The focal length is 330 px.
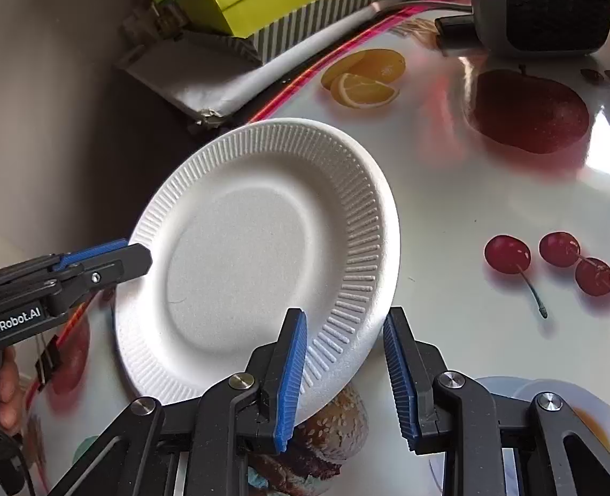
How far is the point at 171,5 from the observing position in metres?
0.472

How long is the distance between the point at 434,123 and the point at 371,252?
9.7cm

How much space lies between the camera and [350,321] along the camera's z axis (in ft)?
0.390

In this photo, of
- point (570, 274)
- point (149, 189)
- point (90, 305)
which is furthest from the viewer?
point (149, 189)

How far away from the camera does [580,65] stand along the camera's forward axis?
0.147 m

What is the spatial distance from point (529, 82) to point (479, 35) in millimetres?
50

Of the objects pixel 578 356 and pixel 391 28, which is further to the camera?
pixel 391 28

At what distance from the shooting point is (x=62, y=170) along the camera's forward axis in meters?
0.764

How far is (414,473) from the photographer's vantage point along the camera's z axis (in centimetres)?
9.5

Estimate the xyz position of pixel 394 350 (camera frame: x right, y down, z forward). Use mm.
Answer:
(27, 31, 94)

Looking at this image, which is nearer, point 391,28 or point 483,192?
point 483,192

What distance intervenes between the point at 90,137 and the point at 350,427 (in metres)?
1.003

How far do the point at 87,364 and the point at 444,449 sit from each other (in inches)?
9.21

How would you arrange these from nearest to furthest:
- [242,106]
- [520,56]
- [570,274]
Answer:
[570,274] < [520,56] < [242,106]

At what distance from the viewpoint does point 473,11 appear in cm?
15.8

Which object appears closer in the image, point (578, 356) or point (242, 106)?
point (578, 356)

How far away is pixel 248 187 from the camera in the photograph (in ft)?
0.608

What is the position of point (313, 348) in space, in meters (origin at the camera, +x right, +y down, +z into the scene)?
(0.003, 0.039, 0.124)

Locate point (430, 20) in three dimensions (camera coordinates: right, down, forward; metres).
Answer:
(0.107, -0.204, 0.227)

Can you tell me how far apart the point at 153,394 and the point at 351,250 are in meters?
0.123

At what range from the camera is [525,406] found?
6.4 cm

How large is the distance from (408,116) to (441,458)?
0.178 metres

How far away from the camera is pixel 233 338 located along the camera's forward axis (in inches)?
5.85
